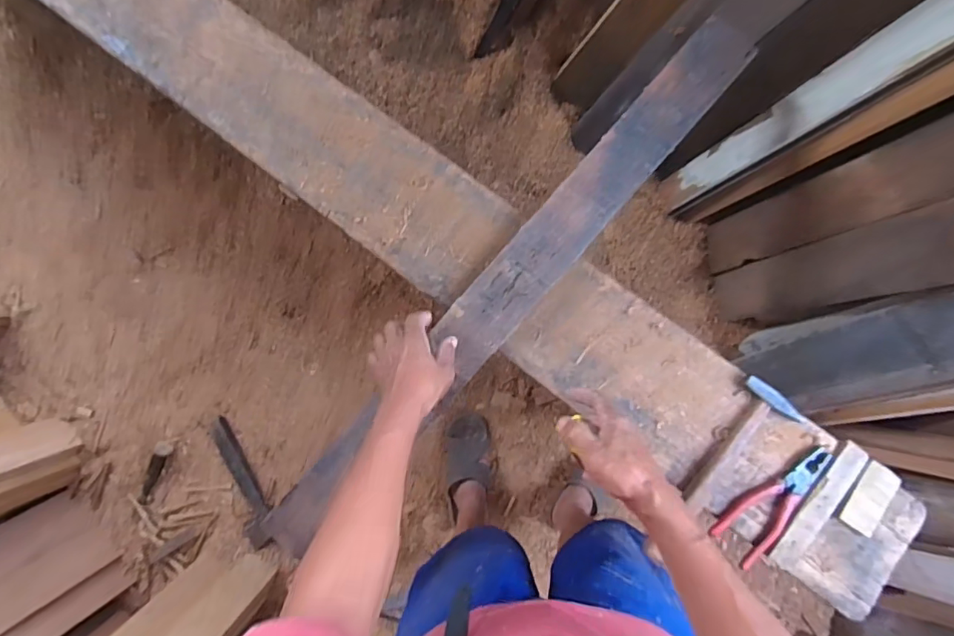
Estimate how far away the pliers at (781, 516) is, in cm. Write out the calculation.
Edges: (831, 461), (739, 560)
True size across the line of sight: about 18.4 cm
Apparent size = sqrt((831 - 739)^2 + (560 - 461)^2) = 135 px
Focal length: about 530 px
Distance = focal length * true size / apparent size = 530 * 18.4 / 135 = 72.2 cm
